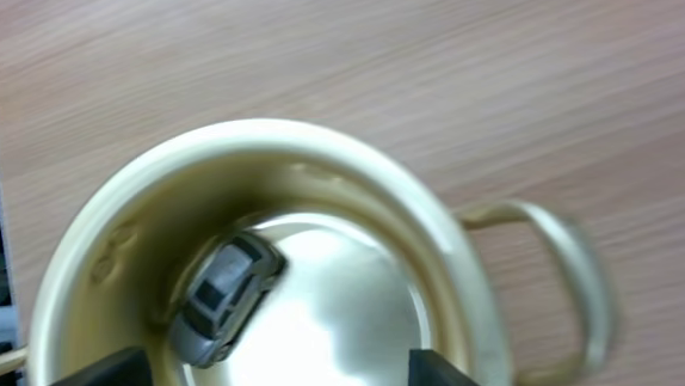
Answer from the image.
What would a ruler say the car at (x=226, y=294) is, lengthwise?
Roughly 6.8 cm.
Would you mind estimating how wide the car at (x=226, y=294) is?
Roughly 3.1 cm.
